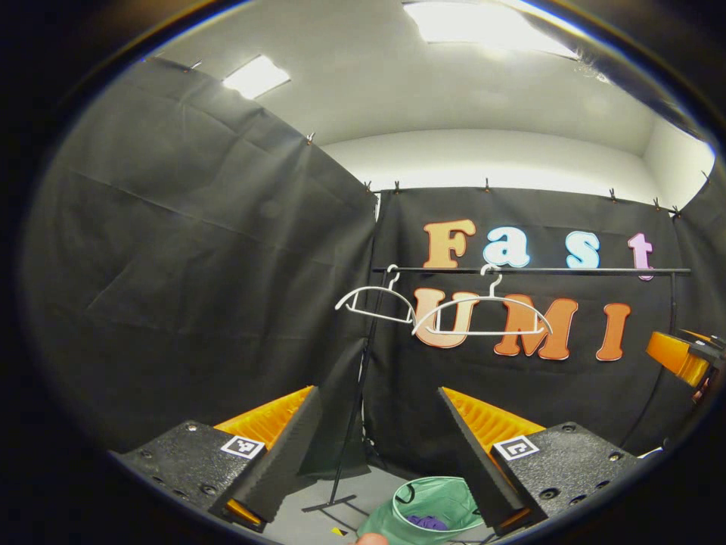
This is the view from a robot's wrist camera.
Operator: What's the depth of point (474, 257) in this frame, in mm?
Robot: 1083 millimetres
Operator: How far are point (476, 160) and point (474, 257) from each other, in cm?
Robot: 158.9 centimetres
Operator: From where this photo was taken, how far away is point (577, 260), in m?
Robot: 0.799 metres
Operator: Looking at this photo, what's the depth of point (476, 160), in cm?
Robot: 197.7 centimetres
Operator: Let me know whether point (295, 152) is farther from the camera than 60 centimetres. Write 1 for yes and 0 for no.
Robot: 1
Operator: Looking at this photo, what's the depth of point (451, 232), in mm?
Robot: 1192 millimetres
